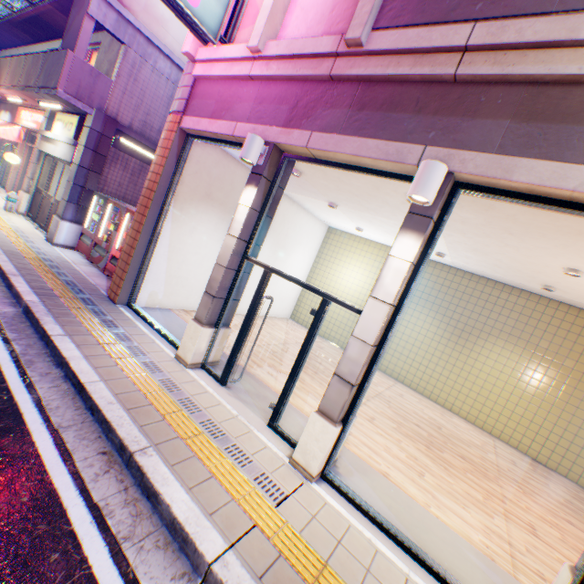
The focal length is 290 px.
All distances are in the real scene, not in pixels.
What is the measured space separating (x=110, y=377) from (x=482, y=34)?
6.32 metres

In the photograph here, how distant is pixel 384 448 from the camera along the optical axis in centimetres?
550

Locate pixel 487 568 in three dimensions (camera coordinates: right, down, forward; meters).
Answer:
(2.45, 3.46, 3.65)

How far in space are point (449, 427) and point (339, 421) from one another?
19.3ft

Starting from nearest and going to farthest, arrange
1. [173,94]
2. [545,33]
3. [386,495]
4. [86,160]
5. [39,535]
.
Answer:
[39,535], [545,33], [386,495], [86,160], [173,94]

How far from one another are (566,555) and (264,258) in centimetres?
941

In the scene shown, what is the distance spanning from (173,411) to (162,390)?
523 millimetres

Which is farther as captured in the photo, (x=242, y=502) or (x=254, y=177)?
(x=254, y=177)

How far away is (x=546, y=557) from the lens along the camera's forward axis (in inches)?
171

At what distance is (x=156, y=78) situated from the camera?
973 centimetres

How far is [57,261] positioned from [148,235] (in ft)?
11.1

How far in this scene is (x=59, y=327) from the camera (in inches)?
195

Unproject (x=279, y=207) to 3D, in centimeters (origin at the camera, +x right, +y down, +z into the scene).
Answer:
(-42, -285, 985)

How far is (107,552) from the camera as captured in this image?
2416 mm

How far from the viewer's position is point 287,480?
3.71 metres

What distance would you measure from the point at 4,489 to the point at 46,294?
447 centimetres

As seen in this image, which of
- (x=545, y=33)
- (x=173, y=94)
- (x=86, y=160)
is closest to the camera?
(x=545, y=33)

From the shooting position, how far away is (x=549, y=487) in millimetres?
6871

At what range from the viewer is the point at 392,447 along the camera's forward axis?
5.66 metres

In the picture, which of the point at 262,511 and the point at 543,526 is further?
the point at 543,526

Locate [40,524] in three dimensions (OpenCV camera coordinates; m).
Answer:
(-2.08, 1.92, 2.42)

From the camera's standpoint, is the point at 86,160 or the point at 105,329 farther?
the point at 86,160

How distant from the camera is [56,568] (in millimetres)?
2199
